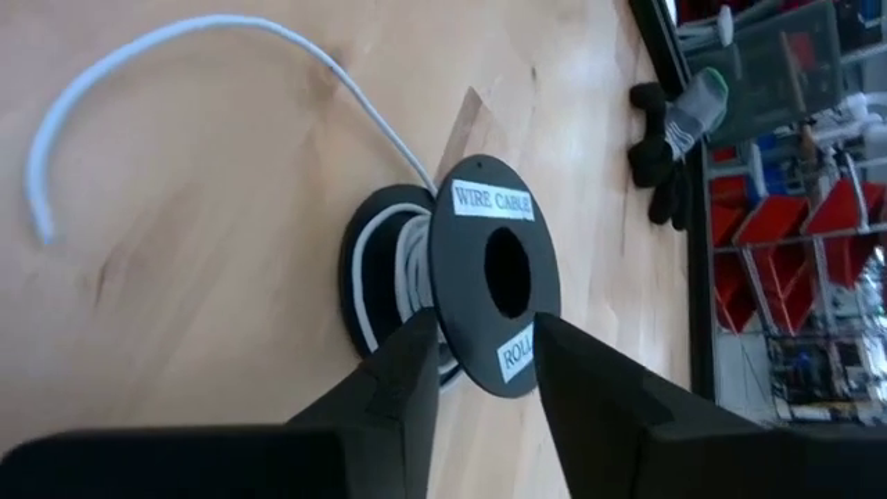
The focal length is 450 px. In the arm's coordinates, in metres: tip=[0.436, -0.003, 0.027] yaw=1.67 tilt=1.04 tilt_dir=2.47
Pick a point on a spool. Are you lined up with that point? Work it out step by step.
Spool: at (466, 258)
Where the gripper would land if lowered vertically: (488, 328)
Gap right in the picture ≈ -0.010 m
Gap up in the picture ≈ 0.015 m
Picture right, in the arm's axes = (cos(yaw), sin(yaw)) = (cos(1.67), sin(1.67)) = (-0.099, 0.995)
Picture up, in the arm's axes = (-sin(yaw), cos(yaw)) = (-0.995, -0.099)
Move = gap right * picture right + gap up * picture up = -0.010 * (-0.099, 0.995) + 0.015 * (-0.995, -0.099) = (-0.014, -0.011) m
New position = tip + move = (0.436, -0.003) + (-0.014, -0.011) = (0.422, -0.014) m
Distance to move = sqrt((-0.014)^2 + (-0.011)^2) = 0.018 m
Lined up (within 0.02 m)? 0.018 < 0.02, so yes
